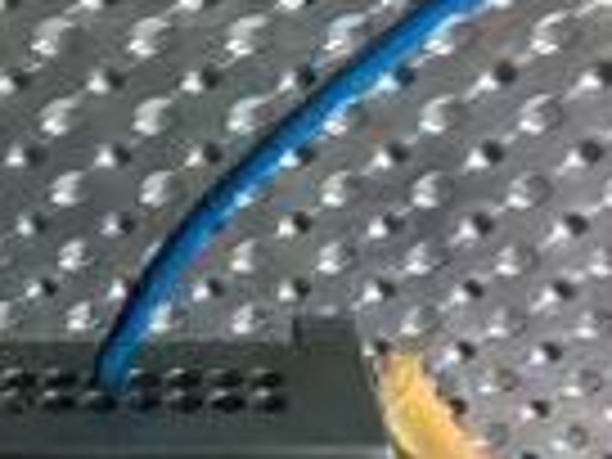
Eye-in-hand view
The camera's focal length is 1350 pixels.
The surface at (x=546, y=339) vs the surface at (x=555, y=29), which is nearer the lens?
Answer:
the surface at (x=555, y=29)
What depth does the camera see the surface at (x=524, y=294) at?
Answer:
about 32.4 cm
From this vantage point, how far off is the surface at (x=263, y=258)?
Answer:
about 31.6 cm
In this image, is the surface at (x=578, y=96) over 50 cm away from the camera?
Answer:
nope
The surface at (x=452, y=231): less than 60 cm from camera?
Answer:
yep
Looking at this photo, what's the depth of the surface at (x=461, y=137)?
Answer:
about 29.5 cm
